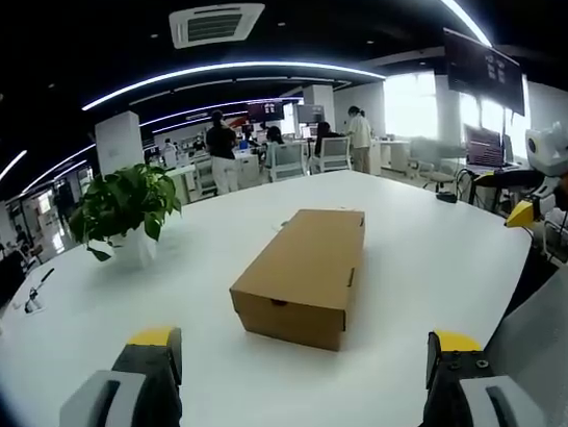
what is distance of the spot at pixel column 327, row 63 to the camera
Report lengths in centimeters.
390.6 cm

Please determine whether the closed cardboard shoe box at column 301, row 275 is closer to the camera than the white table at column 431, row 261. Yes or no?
yes

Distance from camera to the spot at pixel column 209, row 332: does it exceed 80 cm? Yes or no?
no

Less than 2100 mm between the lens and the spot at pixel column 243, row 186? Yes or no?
no

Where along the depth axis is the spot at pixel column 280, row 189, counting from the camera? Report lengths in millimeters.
1096 mm

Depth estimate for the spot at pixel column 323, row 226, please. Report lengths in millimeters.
421 mm

